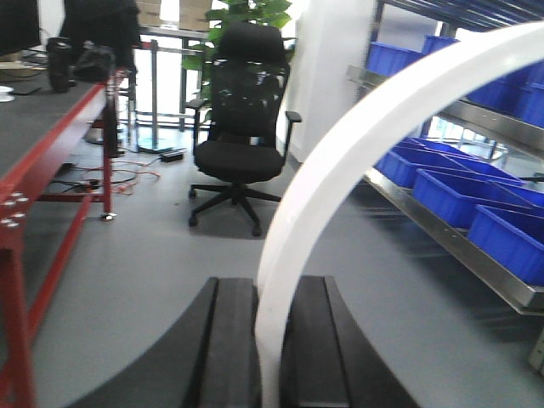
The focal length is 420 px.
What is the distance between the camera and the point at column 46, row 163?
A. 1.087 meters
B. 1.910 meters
A
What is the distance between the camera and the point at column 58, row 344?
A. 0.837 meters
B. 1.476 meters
B
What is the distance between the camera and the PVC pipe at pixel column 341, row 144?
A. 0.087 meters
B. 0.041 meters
A
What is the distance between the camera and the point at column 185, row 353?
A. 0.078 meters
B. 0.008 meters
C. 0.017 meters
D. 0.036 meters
A
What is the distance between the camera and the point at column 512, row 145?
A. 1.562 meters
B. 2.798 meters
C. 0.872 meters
A
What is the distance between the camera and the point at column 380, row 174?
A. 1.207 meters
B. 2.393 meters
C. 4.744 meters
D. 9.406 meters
B
